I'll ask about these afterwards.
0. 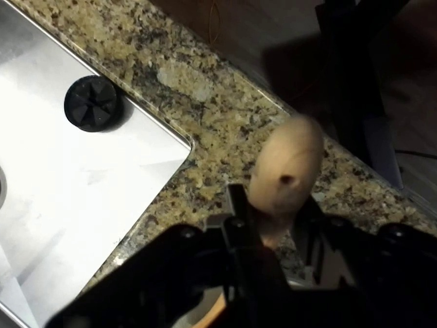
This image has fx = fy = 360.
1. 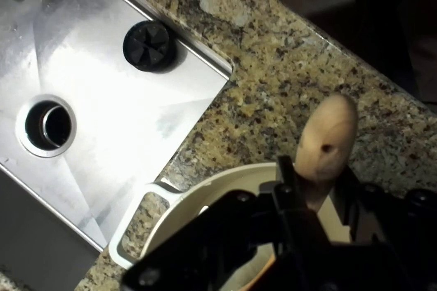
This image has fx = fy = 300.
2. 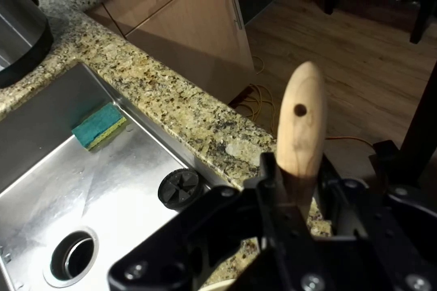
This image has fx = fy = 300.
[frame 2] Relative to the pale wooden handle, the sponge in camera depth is farther.
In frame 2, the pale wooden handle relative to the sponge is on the right.
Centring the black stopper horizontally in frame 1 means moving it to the right.
